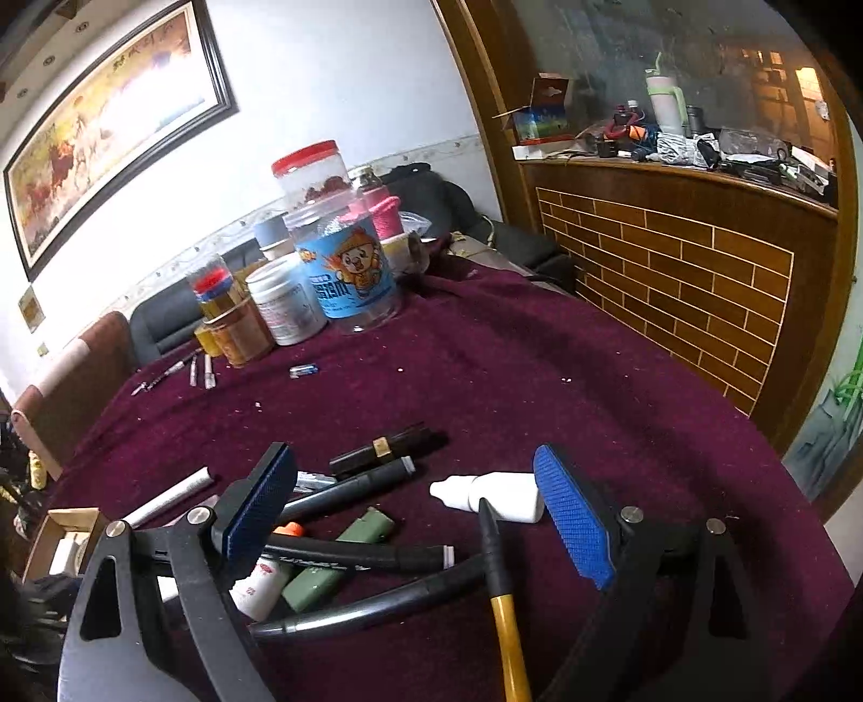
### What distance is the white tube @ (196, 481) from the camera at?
Estimated at 24 centimetres.

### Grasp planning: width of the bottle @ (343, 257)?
Maybe 9 centimetres.

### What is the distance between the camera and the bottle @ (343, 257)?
I'd say 34 centimetres.

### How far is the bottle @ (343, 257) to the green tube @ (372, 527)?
Best guess: 27 centimetres.

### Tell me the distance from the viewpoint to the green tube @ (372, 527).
17 centimetres or so.

